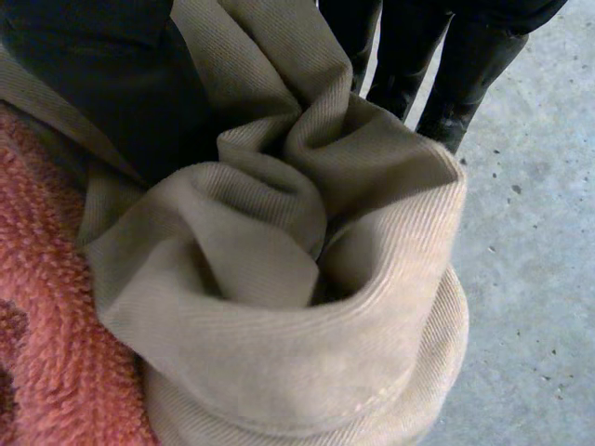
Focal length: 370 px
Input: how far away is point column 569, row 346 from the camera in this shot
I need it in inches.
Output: 18.5
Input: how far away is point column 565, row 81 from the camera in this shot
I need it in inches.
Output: 16.6
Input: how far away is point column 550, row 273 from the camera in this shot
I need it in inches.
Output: 18.1
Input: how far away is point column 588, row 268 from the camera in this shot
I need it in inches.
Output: 17.7
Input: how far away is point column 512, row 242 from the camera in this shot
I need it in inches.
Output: 18.2
